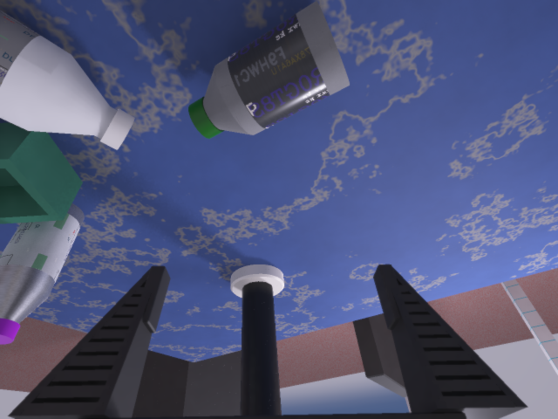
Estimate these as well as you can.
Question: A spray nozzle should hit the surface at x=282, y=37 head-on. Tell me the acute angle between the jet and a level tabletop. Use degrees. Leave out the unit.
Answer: 24

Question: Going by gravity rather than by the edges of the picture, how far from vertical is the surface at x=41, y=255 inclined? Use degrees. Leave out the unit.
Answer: 0

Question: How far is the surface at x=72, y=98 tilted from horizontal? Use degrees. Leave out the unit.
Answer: 55

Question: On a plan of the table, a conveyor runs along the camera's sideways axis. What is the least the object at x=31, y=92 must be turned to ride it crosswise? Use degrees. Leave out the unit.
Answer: 43

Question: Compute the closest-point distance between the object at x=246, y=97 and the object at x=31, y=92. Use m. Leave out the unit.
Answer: 0.046

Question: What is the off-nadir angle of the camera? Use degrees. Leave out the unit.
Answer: 49

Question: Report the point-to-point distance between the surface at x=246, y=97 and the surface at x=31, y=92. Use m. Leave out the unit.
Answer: 0.133

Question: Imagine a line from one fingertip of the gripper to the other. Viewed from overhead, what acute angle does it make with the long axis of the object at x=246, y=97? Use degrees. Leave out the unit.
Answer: 29

